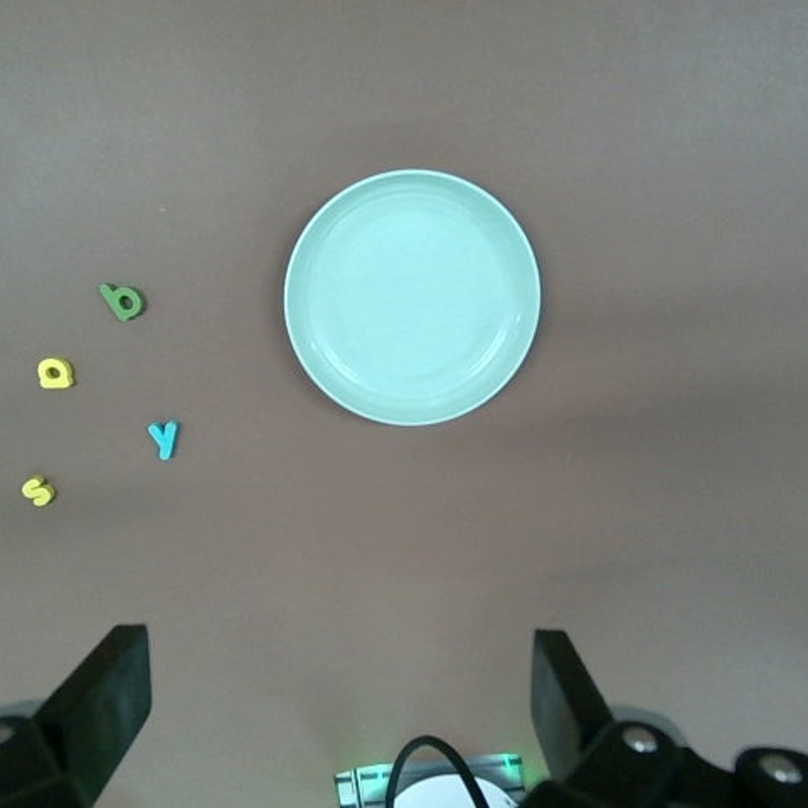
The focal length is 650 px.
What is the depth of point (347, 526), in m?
0.593
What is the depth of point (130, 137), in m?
0.488
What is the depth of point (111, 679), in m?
0.129
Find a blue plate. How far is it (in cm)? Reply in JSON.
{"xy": [413, 273], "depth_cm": 51.9}
